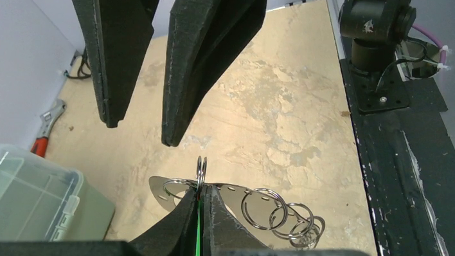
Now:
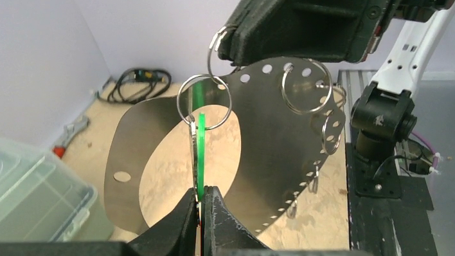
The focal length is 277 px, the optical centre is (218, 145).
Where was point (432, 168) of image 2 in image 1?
[440, 65]
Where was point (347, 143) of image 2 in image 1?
[341, 60]
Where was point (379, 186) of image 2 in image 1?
[384, 99]
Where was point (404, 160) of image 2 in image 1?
[406, 65]
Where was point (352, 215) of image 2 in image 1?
[359, 136]
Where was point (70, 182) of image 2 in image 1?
[48, 172]
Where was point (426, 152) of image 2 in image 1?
[430, 50]
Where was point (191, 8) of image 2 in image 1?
out of view
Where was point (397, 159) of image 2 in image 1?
[399, 64]
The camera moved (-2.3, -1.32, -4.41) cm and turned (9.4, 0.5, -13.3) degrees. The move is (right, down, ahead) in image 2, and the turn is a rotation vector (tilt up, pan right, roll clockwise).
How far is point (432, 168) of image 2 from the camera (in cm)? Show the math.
In image 1: (440, 65)
Lens distortion: small
With the camera's turn undone = (440, 65) rotated by (-9.4, -0.5, 13.3) degrees = (439, 163)
Disparity in x = 439 - 432 = 7 px, too small to triangulate
Depth by eye ≈ 48.0 cm
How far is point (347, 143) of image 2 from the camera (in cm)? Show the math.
In image 1: (341, 60)
Lens distortion: small
With the camera's turn undone = (341, 60) rotated by (-9.4, -0.5, 13.3) degrees = (345, 136)
Disparity in y = 136 - 143 = -7 px, too small to triangulate
Depth by eye ≈ 55.4 cm
